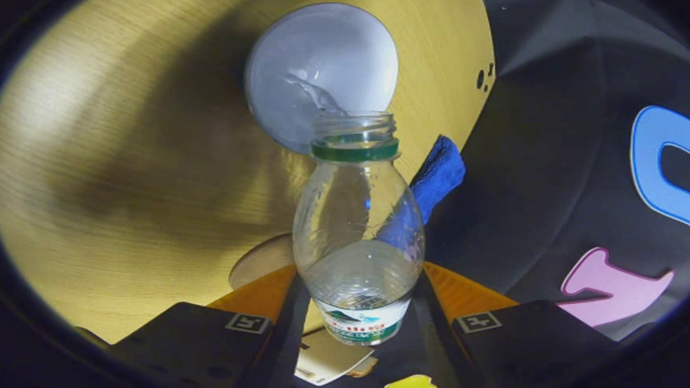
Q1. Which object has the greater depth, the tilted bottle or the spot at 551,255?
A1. The spot at 551,255.

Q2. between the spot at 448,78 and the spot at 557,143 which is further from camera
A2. The spot at 557,143.

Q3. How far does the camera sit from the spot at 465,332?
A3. 2.5 inches.

